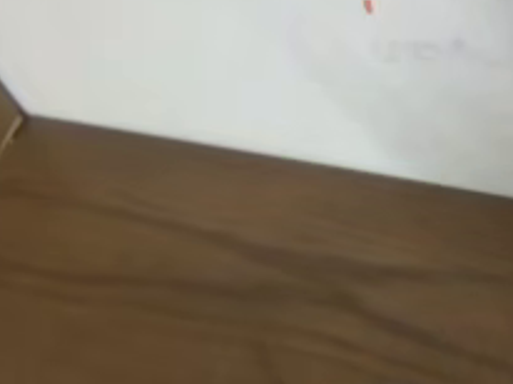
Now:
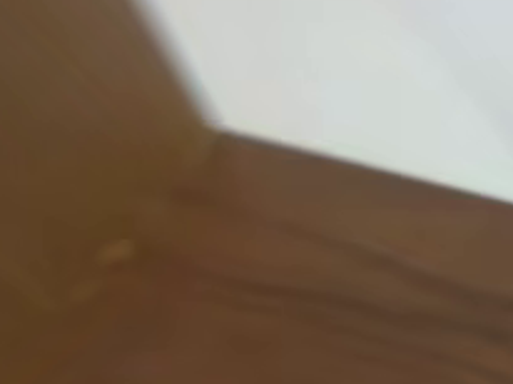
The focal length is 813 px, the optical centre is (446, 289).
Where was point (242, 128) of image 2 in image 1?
[53, 112]
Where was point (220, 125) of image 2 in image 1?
[30, 110]
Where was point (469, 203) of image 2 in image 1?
[301, 171]
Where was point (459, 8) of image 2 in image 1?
out of view
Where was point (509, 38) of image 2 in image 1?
out of view
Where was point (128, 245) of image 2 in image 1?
out of view
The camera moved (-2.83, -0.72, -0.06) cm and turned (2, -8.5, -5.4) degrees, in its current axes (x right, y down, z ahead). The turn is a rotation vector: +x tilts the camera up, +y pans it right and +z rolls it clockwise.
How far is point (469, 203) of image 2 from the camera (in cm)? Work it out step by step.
In image 1: (301, 171)
Lens distortion: small
Without the rotation = (301, 171) rotated by (-2, 8.5, 5.4) degrees = (433, 194)
Parallax in x = 433 − 469 = -36 px
Pixels from centre = 433 − 446 = -13 px
Depth = (focal length × move right − pixels from centre × move ahead) ÷ parallax = (813 × (-2.83) − (-13) × (-0.06)) ÷ (-36) = (-2300.79 − 0.78) ÷ (-36) = -2301.57 ÷ (-36) = 63.9 cm
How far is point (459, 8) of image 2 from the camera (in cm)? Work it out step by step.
In image 1: out of view, so can't triangulate
Estimated depth ≈ 49.6 cm
